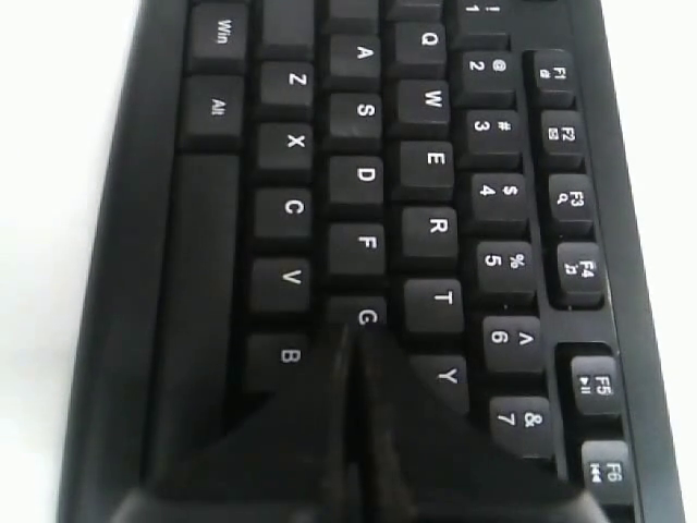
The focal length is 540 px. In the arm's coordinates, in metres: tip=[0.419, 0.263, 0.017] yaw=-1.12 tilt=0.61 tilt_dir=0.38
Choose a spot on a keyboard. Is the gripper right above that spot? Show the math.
Keyboard: pixel (359, 174)
Spot straight below the gripper: (352, 389)
Offset right in the picture ≈ 0.001 m
Offset up in the picture ≈ 0.055 m
Picture right, in the arm's axes = (cos(yaw), sin(yaw)) = (cos(-1.12), sin(-1.12)) = (0.436, -0.900)
Picture up, in the arm's axes = (-sin(yaw), cos(yaw)) = (0.900, 0.436)
Move = offset right · picture right + offset up · picture up = 0.001 · (0.436, -0.900) + 0.055 · (0.900, 0.436) = (0.050, 0.023) m
Target = tip + move = (0.419, 0.263) + (0.050, 0.023) = (0.469, 0.286) m
Distance to move = √(0.050² + 0.023²) = 0.055 m
Lined up (within 0.02 m)? 0.055 ≥ 0.02, so no
